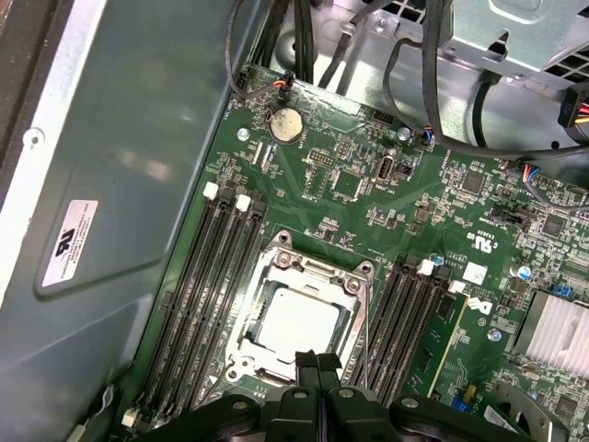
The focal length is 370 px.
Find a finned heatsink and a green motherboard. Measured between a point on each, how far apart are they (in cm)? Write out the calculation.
Finned heatsink: at (557, 331), depth ≈ 22.0 cm
Green motherboard: at (386, 197), depth ≈ 22.9 cm
Gap in the image plane ≈ 13.1 cm
Depth gap = 22.9 − 22.0 = 0.9 cm
Straight-line distance = √(gap in the image plane² + depth gap²) = √(13.1² + 0.9²) = 13.1 cm
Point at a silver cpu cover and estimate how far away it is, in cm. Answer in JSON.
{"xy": [313, 271], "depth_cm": 22.5}
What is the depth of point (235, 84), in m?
0.20
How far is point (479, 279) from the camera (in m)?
0.23
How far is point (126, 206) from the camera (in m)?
0.15
